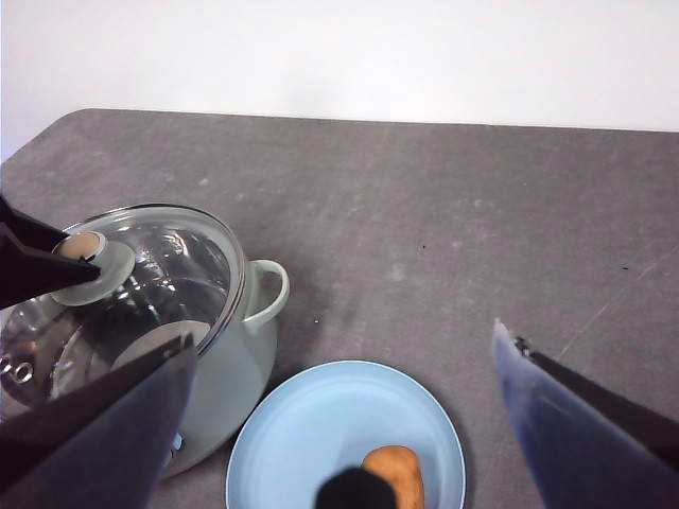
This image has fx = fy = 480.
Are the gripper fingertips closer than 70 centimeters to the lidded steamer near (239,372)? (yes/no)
yes
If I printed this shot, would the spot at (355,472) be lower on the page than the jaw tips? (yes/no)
yes
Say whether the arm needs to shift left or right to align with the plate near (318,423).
left
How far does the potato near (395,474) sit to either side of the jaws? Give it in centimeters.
right: 3.6 centimeters
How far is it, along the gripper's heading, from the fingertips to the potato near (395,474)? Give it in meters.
0.162 meters
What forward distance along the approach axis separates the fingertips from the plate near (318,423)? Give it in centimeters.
24.8 centimeters
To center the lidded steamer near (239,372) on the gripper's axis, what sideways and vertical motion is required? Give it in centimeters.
left: 9.3 centimeters, then down: 17.4 centimeters
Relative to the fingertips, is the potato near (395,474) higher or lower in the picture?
lower
